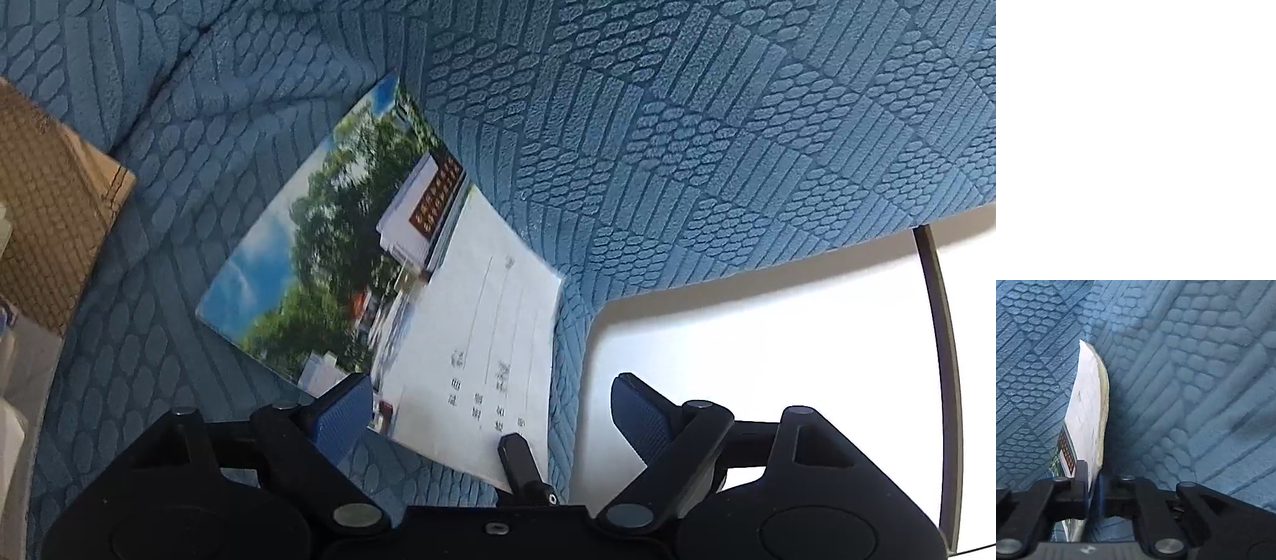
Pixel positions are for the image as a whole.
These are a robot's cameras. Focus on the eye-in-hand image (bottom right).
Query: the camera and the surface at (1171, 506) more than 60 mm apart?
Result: Yes.
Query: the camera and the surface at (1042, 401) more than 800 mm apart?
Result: No.
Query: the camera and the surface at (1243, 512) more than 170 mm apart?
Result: No.
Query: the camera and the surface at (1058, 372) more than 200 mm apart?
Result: Yes.
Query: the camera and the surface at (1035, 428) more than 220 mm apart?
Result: Yes.
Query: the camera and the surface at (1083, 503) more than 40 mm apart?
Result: Yes.
